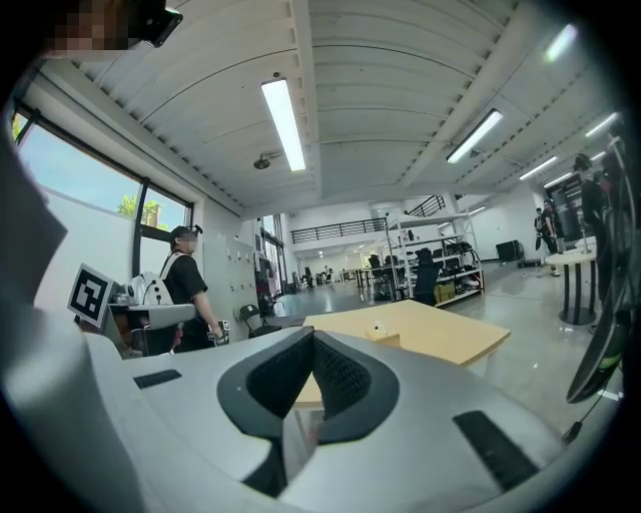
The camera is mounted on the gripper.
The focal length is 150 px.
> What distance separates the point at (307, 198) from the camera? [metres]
3.1 m.
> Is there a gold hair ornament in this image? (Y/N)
N.
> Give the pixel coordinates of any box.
(386, 339)
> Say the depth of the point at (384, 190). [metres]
3.1 m.
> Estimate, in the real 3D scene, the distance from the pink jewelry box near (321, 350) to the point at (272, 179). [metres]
Not in frame.
